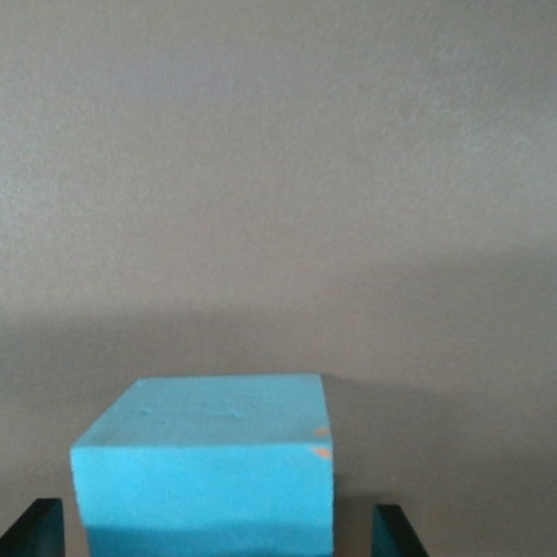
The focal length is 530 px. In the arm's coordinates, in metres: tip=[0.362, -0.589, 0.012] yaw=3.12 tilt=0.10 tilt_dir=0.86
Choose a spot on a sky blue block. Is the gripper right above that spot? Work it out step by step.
Sky blue block: pixel (208, 529)
Going straight down, the gripper lands at: (219, 529)
Gap right in the picture ≈ 0.003 m
Gap up in the picture ≈ 0.023 m
Picture right, in the arm's axes = (cos(yaw), sin(yaw)) = (cos(3.12), sin(3.12)) = (-1.000, 0.022)
Picture up, in the arm's axes = (-sin(yaw), cos(yaw)) = (-0.022, -1.000)
Move = gap right × picture right + gap up × picture up = 0.003 × (-1.000, 0.022) + 0.023 × (-0.022, -1.000) = (-0.004, -0.023) m
Goal = tip + move = (0.362, -0.589) + (-0.004, -0.023) = (0.358, -0.612) m
Length of the move = √((-0.004)² + (-0.023)²) = 0.023 m
Lined up (within 0.02 m)? 0.023 ≥ 0.02, so no
